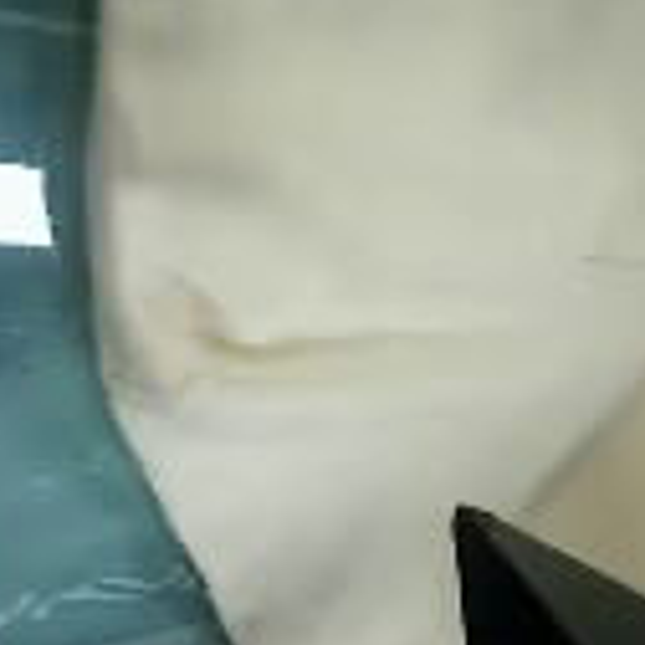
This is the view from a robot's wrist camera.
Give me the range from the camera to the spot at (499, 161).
219 millimetres
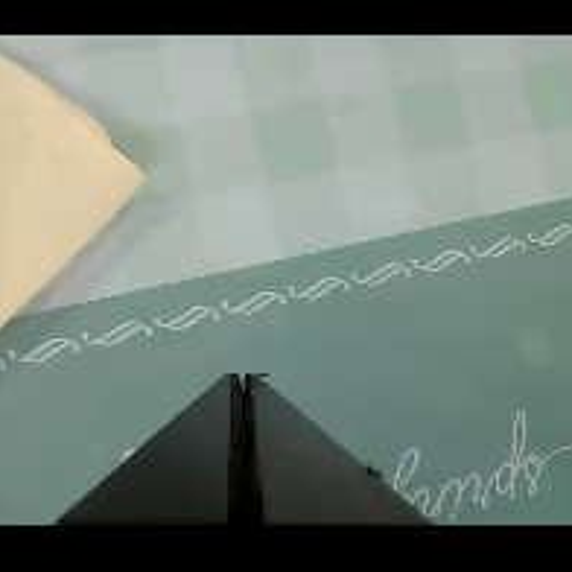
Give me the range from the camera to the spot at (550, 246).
390 millimetres
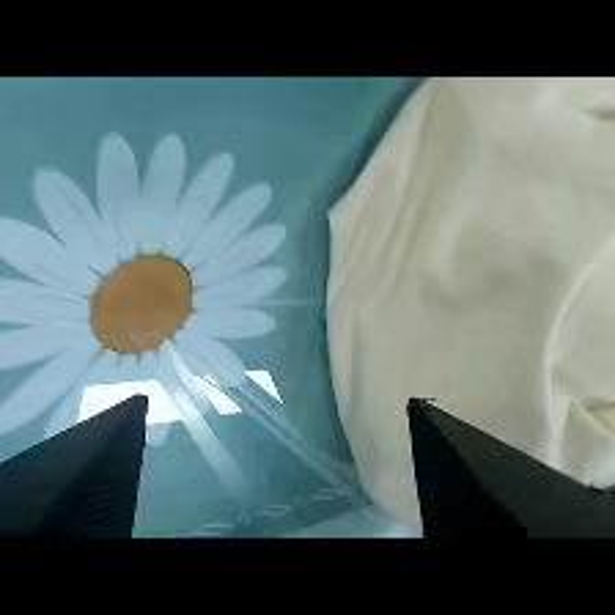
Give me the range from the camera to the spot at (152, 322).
231 millimetres
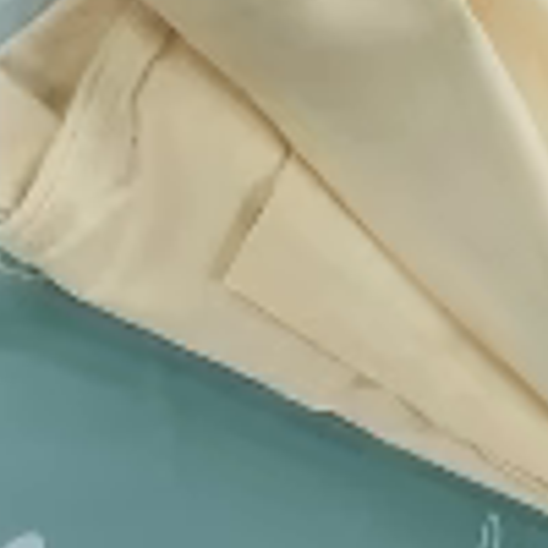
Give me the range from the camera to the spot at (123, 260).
338 millimetres
